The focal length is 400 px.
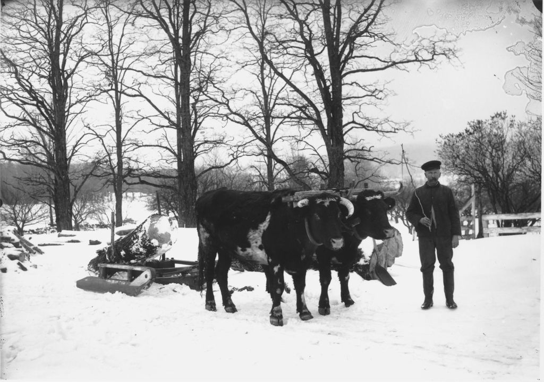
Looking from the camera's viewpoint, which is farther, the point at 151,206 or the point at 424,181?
the point at 151,206

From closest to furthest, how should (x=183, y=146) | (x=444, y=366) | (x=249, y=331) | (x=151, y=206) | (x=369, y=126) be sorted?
(x=444, y=366), (x=249, y=331), (x=369, y=126), (x=183, y=146), (x=151, y=206)

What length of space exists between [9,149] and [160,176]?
3.92 metres

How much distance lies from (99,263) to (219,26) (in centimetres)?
462

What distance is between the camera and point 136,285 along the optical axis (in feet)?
20.5

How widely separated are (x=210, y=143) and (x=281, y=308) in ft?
14.4

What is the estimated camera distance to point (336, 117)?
23.0 feet

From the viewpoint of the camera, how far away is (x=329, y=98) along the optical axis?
22.9ft

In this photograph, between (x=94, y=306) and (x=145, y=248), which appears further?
(x=145, y=248)

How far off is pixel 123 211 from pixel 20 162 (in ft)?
63.2

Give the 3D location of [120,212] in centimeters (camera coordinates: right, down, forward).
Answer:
(-767, 111, 2034)

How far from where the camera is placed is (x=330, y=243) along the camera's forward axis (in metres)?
4.82

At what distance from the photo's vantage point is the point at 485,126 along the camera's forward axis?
5059mm

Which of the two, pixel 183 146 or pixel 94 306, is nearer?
pixel 94 306

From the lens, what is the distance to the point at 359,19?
19.9 feet

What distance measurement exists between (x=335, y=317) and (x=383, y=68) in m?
4.09

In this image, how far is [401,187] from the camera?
18.1 feet

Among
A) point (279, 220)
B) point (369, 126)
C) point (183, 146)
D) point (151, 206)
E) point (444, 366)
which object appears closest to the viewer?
point (444, 366)

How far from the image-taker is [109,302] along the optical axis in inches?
221

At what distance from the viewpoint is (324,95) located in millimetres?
6953

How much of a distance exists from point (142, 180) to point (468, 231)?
9.79 m

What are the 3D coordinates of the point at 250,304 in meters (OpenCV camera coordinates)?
(-0.32, 1.68, 5.93)

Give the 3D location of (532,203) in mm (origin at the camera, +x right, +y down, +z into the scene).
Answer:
(3201, 157, 4922)
